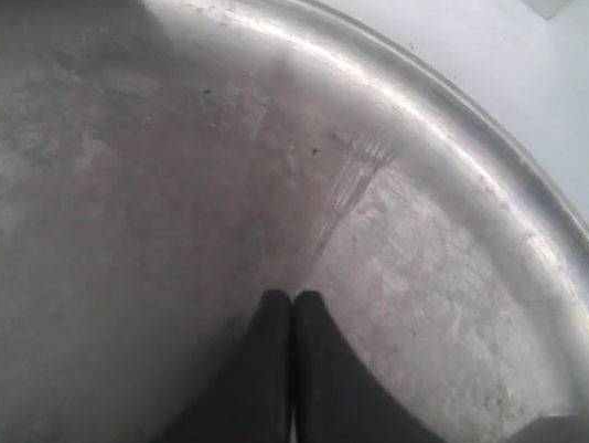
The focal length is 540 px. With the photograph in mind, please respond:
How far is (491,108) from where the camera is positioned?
0.195 metres

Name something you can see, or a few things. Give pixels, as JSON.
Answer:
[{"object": "plate", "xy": [154, 167]}]

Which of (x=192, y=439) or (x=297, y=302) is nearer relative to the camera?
(x=192, y=439)

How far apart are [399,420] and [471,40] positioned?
17.1 centimetres

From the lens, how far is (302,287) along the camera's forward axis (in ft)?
0.438

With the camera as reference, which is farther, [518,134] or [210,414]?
[518,134]

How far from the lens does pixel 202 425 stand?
0.232 feet

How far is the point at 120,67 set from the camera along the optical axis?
133 millimetres

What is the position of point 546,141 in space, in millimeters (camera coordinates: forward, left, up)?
(201, -92, 29)

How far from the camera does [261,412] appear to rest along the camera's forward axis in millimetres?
74

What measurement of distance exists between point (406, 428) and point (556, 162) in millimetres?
158

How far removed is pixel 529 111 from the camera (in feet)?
0.667

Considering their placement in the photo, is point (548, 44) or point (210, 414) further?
point (548, 44)

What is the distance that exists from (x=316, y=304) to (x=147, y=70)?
0.242ft

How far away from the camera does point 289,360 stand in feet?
0.302

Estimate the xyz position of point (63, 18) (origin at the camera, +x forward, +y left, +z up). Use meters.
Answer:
(0.130, 0.057, 0.050)

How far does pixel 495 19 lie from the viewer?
0.216 meters

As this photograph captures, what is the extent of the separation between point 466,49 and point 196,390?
0.513ft
